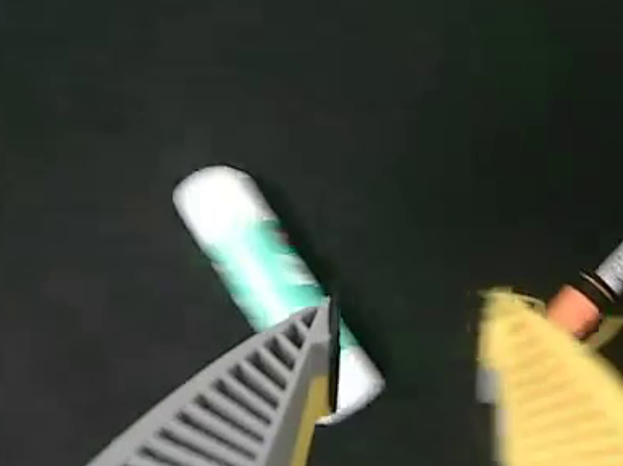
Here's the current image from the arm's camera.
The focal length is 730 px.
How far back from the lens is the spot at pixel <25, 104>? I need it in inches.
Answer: Approximately 10.9 inches.
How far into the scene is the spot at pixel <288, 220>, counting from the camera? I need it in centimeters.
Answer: Approximately 23.8 centimeters.
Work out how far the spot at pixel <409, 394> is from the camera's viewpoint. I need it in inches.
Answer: Approximately 8.3 inches.
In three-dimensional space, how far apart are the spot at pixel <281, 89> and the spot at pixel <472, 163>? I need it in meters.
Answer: Approximately 0.072 meters.
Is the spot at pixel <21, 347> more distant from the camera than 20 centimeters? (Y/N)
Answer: Y.
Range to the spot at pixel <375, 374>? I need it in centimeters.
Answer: Approximately 21.7 centimeters.
